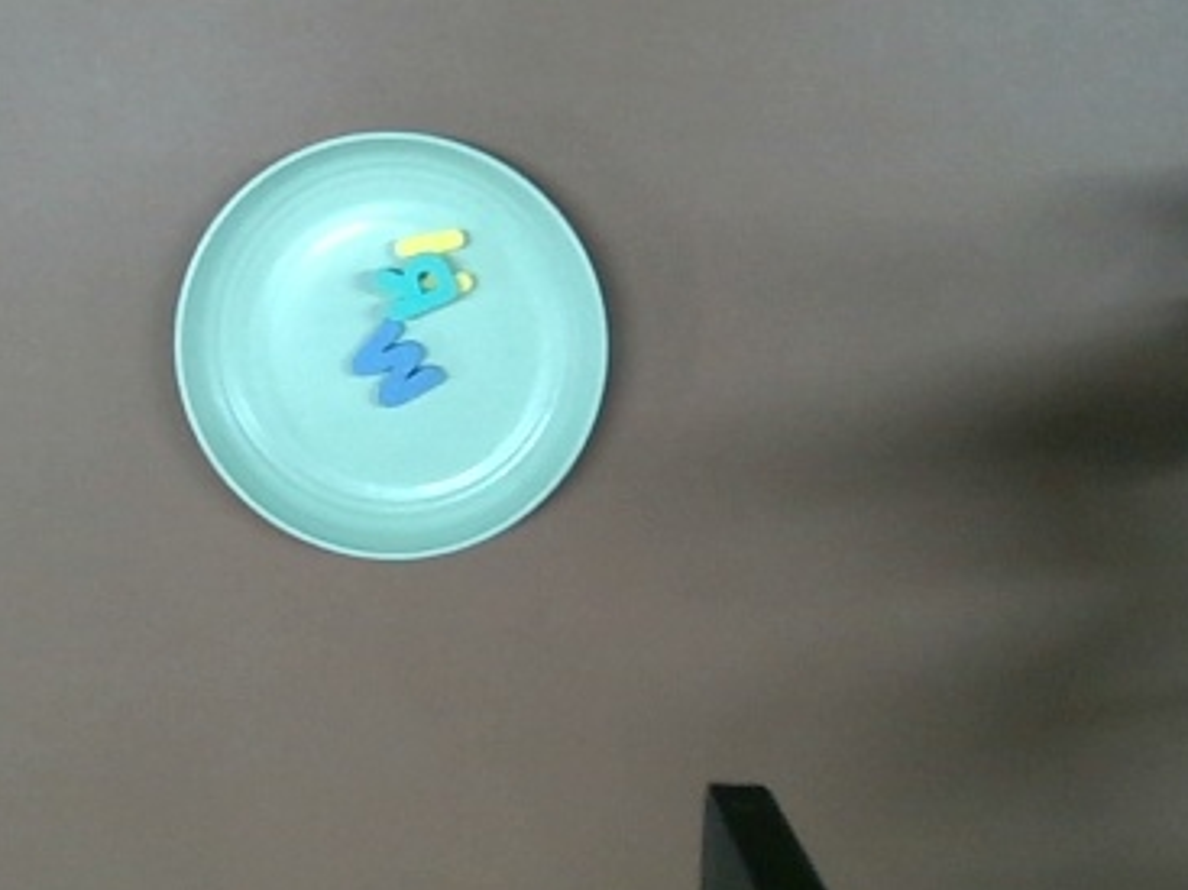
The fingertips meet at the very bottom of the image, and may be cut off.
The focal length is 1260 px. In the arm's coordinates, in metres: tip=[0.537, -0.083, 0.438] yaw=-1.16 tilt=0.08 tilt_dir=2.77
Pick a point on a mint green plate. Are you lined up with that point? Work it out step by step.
Mint green plate: at (428, 474)
Where the gripper would land: (446, 369)
Gap right in the picture ≈ -0.009 m
Gap up in the picture ≈ -0.051 m
Picture right, in the arm's axes = (cos(yaw), sin(yaw)) = (cos(-1.16), sin(-1.16)) = (0.399, -0.917)
Picture up, in the arm's axes = (-sin(yaw), cos(yaw)) = (0.917, 0.399)
Move = gap right × picture right + gap up × picture up = -0.009 × (0.399, -0.917) + (-0.051) × (0.917, 0.399) = (-0.050, -0.012) m
Goal = tip + move = (0.537, -0.083) + (-0.050, -0.012) = (0.487, -0.095) m
Distance to move = √((-0.050)² + (-0.012)²) = 0.051 m
Lined up (within 0.02 m)? 0.051 ≥ 0.02, so no
